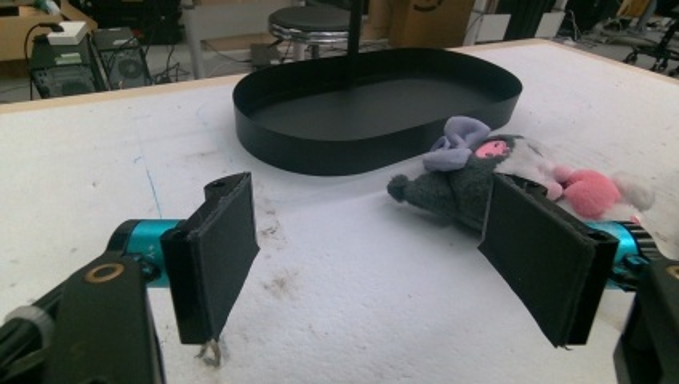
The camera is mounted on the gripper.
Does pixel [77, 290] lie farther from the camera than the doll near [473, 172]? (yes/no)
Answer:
No
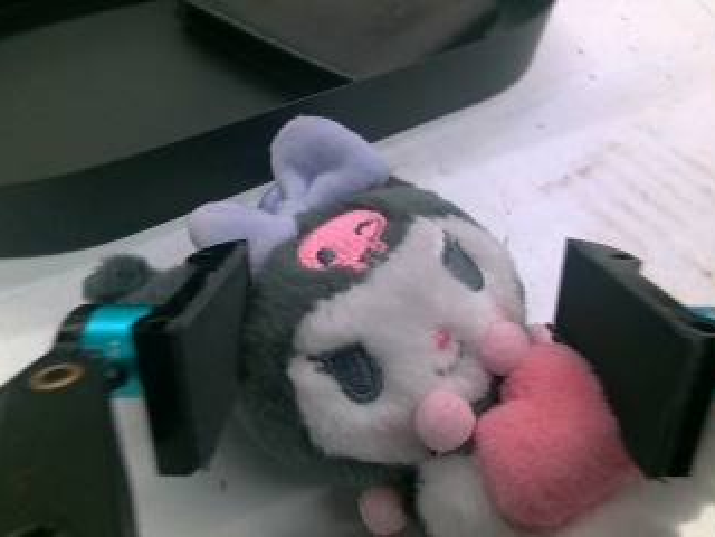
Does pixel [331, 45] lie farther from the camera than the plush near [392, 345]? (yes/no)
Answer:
Yes
